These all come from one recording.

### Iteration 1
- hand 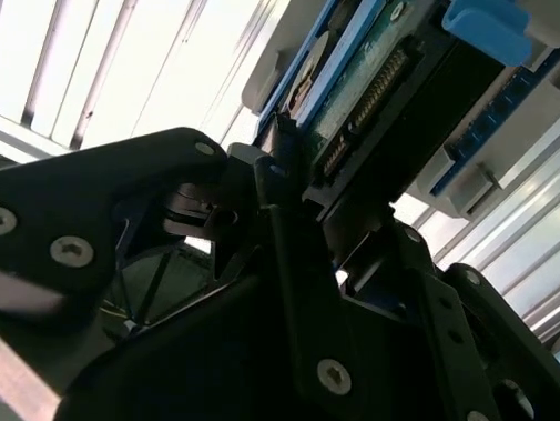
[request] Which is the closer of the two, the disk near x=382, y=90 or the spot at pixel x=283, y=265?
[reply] the spot at pixel x=283, y=265

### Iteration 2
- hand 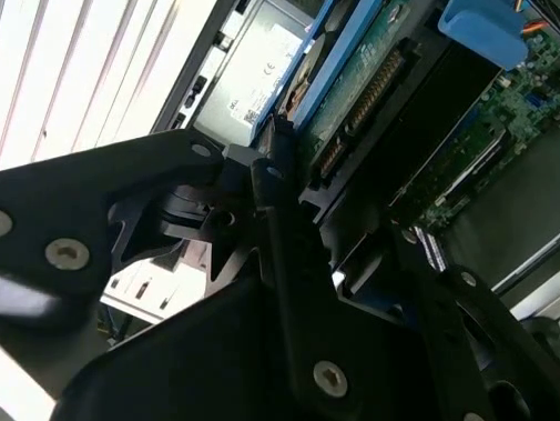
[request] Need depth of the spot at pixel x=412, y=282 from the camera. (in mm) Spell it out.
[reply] ninety-nine millimetres
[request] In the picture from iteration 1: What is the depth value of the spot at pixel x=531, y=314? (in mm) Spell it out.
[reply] four hundred thirty-four millimetres
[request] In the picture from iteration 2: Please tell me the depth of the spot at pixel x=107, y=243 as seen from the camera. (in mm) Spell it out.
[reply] seventy-six millimetres
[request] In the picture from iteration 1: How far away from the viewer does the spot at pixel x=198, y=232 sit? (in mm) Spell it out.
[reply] one hundred ten millimetres
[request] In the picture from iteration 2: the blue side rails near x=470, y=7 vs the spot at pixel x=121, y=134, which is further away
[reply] the spot at pixel x=121, y=134
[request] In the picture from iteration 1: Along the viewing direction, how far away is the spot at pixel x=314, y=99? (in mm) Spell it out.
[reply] one hundred fifty-three millimetres
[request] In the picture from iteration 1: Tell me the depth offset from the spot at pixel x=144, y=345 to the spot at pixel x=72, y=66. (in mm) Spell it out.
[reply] two hundred fifty-six millimetres
